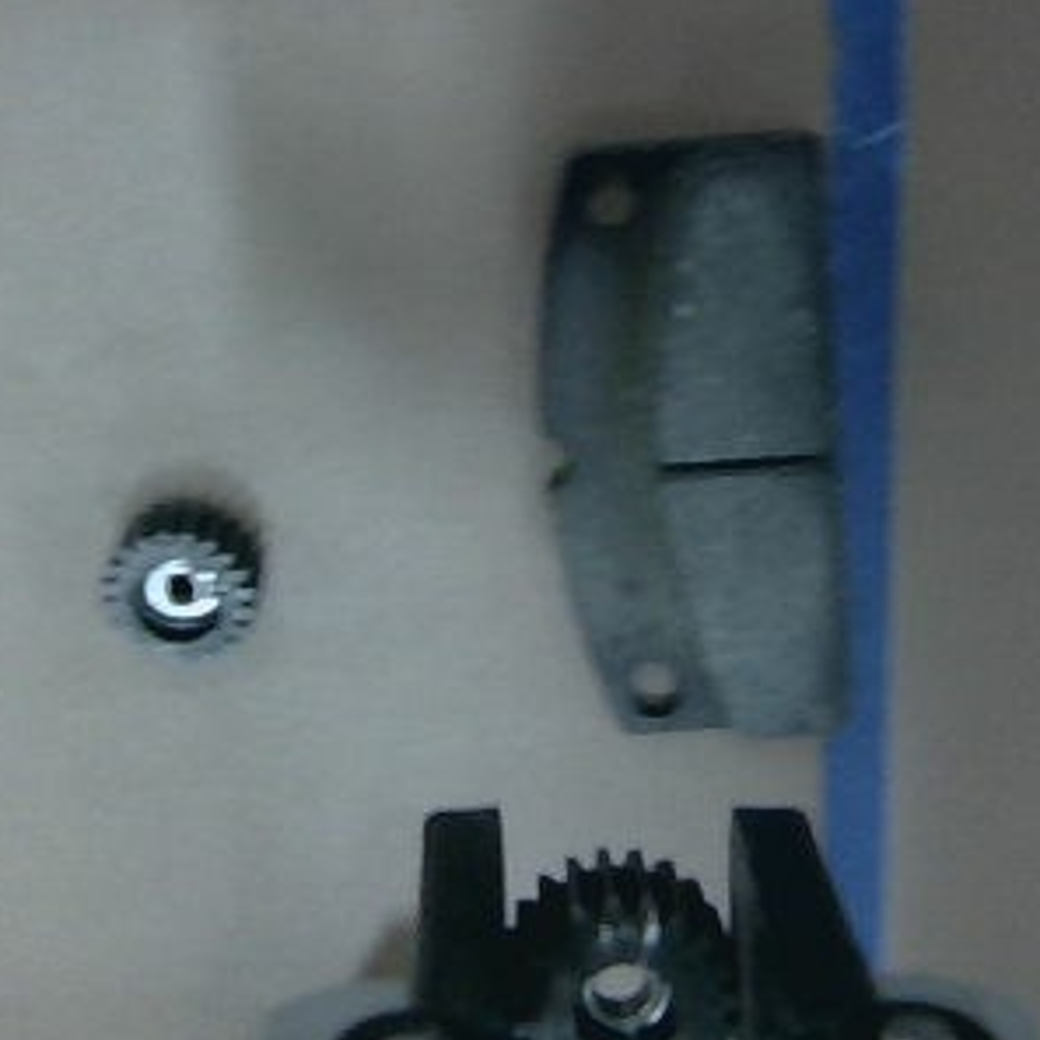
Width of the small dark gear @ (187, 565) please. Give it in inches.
0.8
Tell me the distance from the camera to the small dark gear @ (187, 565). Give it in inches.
9.1
